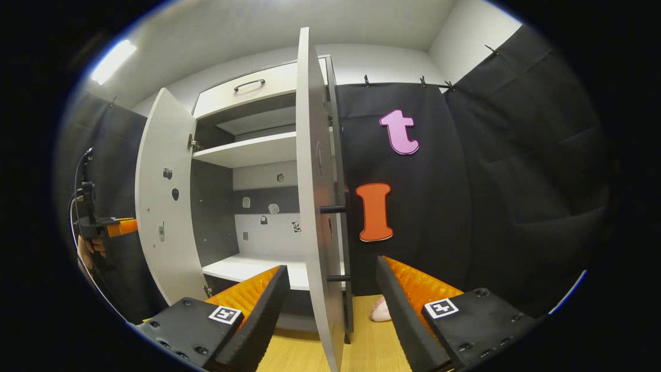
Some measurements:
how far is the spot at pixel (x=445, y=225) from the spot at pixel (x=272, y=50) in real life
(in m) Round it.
2.60 metres

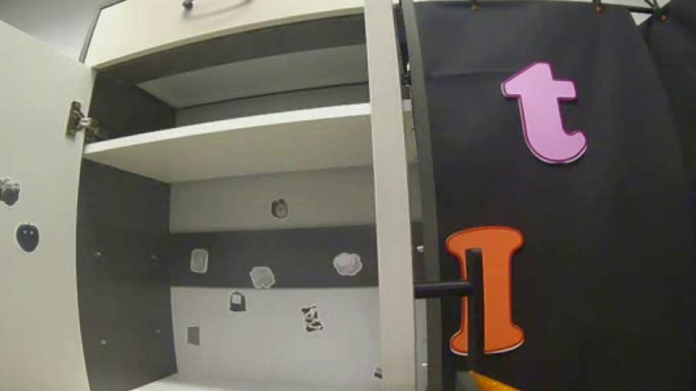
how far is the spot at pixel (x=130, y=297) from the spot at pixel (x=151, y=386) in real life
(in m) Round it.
0.21 metres

